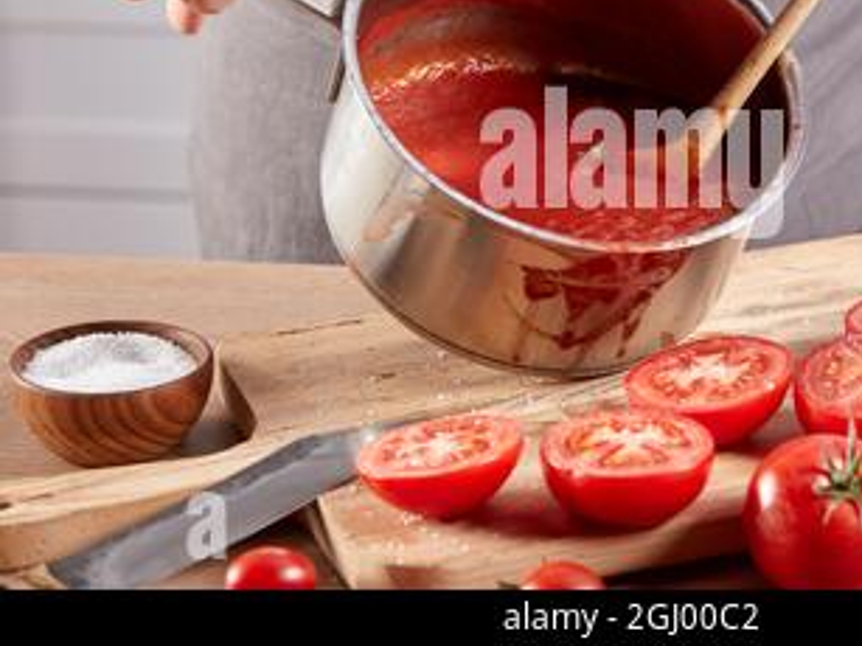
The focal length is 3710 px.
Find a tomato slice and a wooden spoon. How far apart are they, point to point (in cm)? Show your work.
Tomato slice: pixel (717, 383), depth ≈ 146.2 cm
Wooden spoon: pixel (790, 21), depth ≈ 139.8 cm
Difference across the image ≈ 14.2 cm
Depth difference = 146.2 − 139.8 = 6.4 cm
Straight-line distance = √(difference across the image² + depth difference²) = √(14.2² + 6.4²) = 15.6 cm
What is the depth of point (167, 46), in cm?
231.7
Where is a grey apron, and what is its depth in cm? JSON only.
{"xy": [293, 119], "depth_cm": 171.6}
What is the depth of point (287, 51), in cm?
170.6
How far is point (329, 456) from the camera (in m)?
1.419
